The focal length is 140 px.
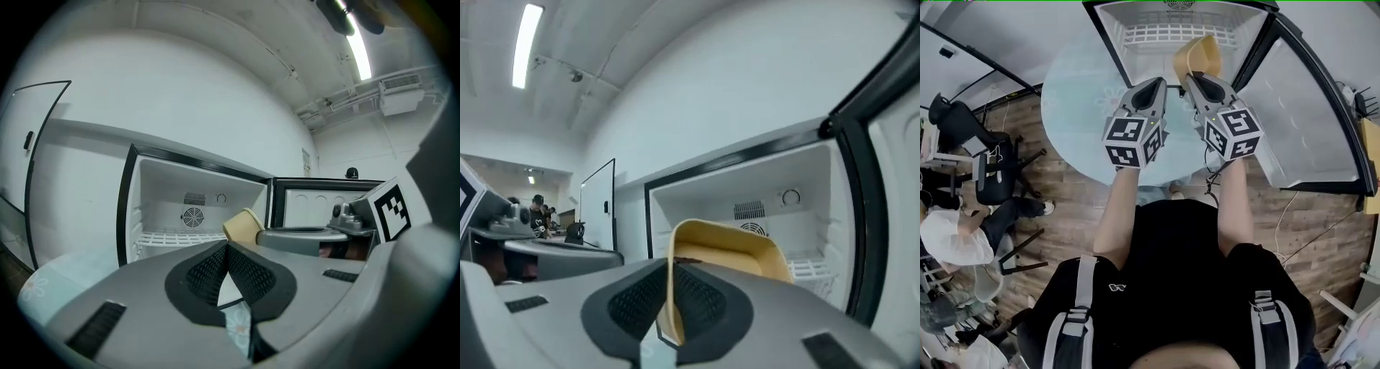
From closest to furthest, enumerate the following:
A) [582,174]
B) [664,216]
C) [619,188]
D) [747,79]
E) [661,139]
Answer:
[664,216] → [747,79] → [661,139] → [619,188] → [582,174]

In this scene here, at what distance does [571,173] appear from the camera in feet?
7.62

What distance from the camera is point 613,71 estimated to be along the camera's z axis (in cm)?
144.8

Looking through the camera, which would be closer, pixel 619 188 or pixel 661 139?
pixel 661 139

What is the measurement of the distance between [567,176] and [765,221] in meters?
3.74

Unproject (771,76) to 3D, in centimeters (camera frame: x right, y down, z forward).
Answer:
(46.3, -58.3, 61.3)

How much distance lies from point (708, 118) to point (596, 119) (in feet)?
8.52

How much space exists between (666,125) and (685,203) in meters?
0.82

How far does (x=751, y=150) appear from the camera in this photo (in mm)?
212

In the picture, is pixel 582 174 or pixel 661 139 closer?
pixel 661 139

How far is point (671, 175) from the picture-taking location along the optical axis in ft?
1.00

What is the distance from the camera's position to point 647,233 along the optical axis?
0.33m

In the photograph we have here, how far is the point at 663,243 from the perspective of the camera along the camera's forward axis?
33.3cm

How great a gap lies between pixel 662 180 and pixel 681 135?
0.69m

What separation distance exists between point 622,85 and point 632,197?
5.706 feet

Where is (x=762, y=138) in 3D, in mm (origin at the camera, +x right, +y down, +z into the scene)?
(370, -231, 662)

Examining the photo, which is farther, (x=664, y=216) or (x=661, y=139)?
(x=661, y=139)

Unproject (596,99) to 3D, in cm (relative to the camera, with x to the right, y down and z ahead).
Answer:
(-154.6, -148.1, 184.2)

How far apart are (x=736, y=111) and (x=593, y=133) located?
2733mm

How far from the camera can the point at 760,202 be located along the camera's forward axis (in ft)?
1.24

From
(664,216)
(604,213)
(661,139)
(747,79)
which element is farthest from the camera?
(604,213)

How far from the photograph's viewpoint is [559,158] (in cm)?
209.4

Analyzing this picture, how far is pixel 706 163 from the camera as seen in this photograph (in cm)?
25.9
